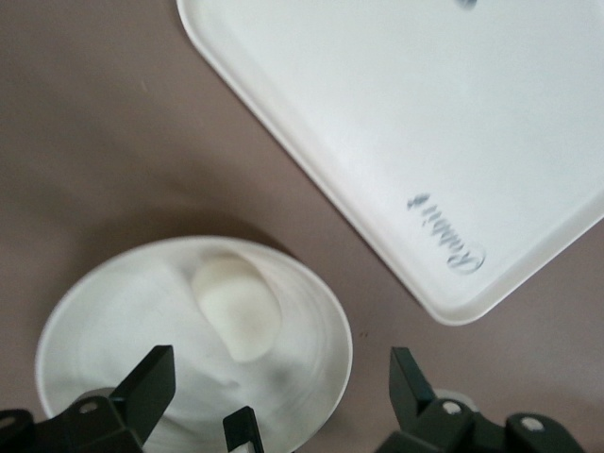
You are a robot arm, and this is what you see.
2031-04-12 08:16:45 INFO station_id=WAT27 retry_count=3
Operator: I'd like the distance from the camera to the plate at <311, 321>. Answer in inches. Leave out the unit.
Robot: 10.3
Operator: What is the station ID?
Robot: The station ID is WAT27.
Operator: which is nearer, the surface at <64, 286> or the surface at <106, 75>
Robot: surface at <106, 75>
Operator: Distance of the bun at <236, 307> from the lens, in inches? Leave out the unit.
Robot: 9.3
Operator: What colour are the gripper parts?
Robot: Black.
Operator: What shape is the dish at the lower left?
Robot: The dish is round.
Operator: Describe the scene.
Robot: A round, pale dish with a smooth whitish object in it sits on a plain brownish surface. Beside it is a large white item with rounded corners and some dark lettering. Black gripper parts show along the bottom edge.
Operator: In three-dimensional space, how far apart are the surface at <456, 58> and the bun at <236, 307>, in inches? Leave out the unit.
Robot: 8.1
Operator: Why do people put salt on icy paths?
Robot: Salt lowers the freezing point of water, which helps the ice melt.
